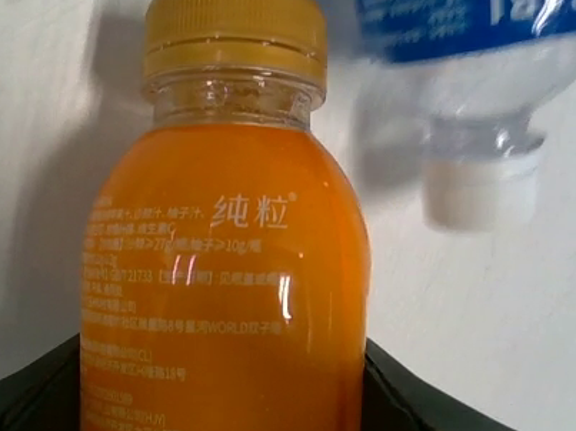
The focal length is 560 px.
**Question:** Say whether the stubby orange bottle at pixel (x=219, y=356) is less than 1.3in from the pincer tips. Return a boolean.
**Answer:** false

